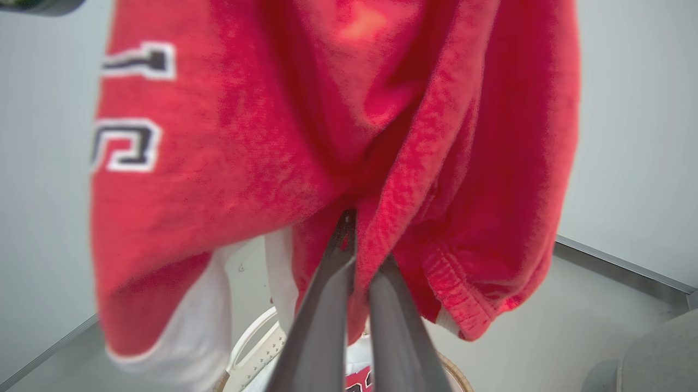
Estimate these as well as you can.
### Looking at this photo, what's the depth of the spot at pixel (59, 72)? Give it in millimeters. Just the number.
329

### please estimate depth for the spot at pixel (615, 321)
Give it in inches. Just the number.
19.8

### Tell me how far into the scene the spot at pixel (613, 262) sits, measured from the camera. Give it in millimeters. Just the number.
536

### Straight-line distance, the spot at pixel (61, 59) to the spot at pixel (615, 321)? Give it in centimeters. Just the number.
102.1

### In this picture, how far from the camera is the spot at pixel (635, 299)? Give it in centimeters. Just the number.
53.4

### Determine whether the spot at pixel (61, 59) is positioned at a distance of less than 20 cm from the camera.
no

